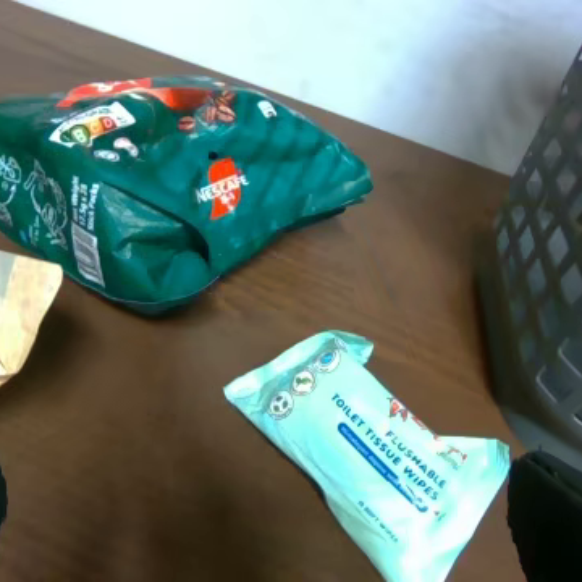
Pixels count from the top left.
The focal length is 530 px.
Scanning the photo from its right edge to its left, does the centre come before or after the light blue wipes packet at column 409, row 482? after
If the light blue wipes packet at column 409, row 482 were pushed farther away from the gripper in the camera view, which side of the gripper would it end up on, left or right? right
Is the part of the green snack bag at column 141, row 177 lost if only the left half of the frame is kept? no
